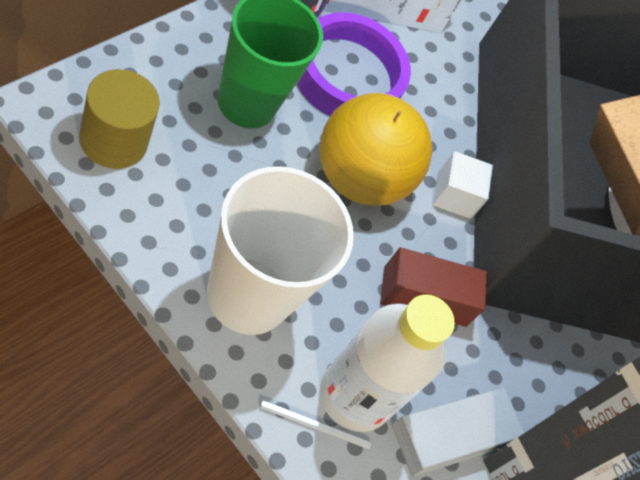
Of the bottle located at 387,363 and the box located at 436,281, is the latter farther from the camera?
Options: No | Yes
Yes
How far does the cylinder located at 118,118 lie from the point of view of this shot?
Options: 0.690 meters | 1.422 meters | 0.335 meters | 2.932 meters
0.690 meters
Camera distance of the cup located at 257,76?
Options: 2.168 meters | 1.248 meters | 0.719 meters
0.719 meters
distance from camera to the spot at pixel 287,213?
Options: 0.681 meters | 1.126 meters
0.681 meters
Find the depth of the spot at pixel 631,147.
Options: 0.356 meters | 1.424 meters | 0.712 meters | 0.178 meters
0.712 meters
